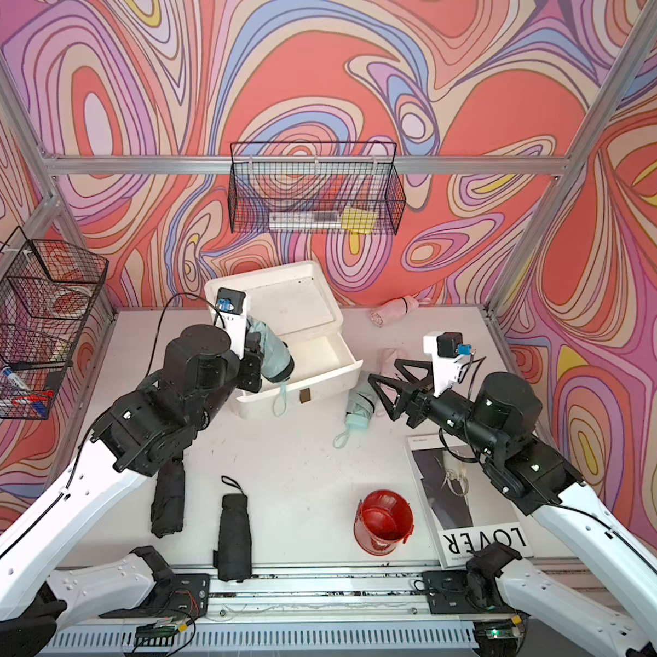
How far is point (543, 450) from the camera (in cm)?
52.2
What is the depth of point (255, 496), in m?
0.867
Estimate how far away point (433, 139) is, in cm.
90.2
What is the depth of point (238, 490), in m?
0.871
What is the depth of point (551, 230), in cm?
100.4
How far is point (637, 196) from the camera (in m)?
0.753
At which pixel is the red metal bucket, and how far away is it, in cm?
(385, 519), 83.3 cm
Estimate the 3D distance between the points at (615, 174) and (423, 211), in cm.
37.9
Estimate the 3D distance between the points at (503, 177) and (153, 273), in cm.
95.3
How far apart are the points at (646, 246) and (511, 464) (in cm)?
55.0
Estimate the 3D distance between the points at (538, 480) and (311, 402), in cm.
41.8
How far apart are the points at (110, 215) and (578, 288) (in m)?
1.132
